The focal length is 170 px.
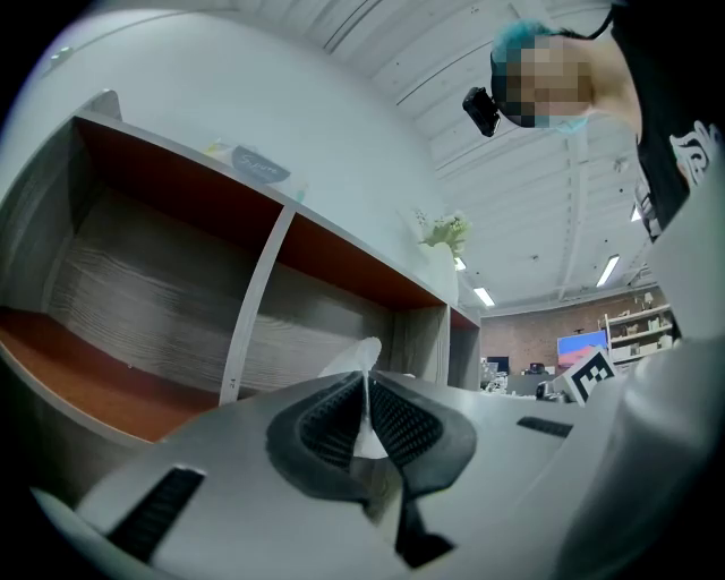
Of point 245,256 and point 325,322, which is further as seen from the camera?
point 325,322

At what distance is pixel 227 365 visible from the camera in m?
0.089

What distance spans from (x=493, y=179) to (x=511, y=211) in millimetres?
545

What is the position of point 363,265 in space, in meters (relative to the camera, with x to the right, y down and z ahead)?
(0.000, -0.033, 0.220)

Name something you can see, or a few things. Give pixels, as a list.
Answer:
- pack (356, 359)

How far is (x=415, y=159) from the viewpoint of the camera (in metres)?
0.765

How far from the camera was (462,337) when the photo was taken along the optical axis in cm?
48.3

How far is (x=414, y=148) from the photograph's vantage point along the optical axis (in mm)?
815

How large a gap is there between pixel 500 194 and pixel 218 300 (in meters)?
2.326

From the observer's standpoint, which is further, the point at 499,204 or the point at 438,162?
the point at 499,204

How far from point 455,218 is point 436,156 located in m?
1.379

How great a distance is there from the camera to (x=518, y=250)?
2.100 metres

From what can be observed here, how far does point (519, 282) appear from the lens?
9.410 ft

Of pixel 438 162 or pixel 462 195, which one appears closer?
pixel 438 162

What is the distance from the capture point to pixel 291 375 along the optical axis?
0.756 ft

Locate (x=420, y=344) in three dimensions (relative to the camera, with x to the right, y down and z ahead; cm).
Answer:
(11.5, 10.9, 32.3)

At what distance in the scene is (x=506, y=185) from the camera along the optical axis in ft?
4.207

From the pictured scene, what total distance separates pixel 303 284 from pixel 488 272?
12.039 feet
